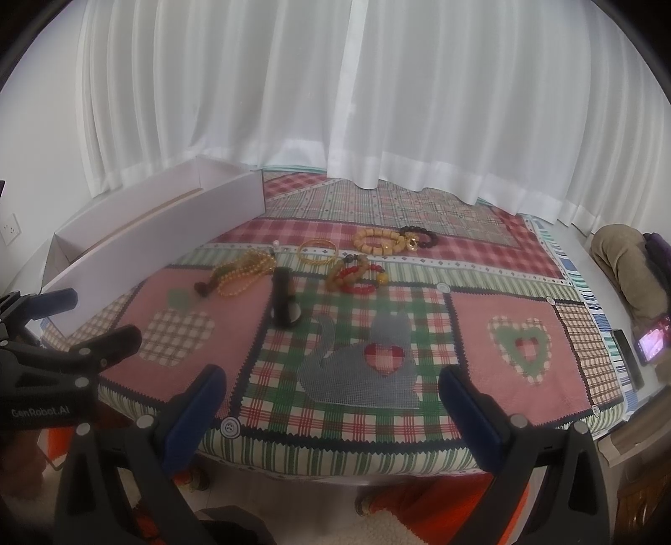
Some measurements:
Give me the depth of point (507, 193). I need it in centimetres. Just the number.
58.6

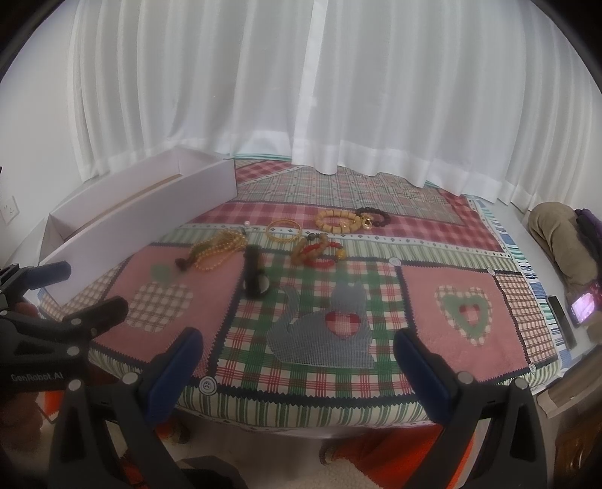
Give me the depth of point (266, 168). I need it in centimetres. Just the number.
67.3

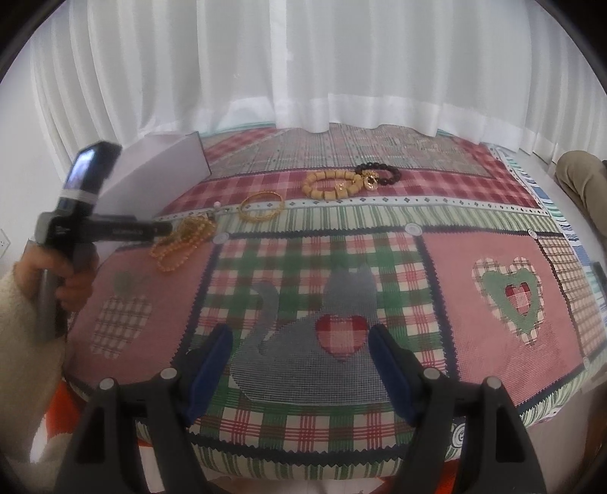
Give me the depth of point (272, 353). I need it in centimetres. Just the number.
18.9

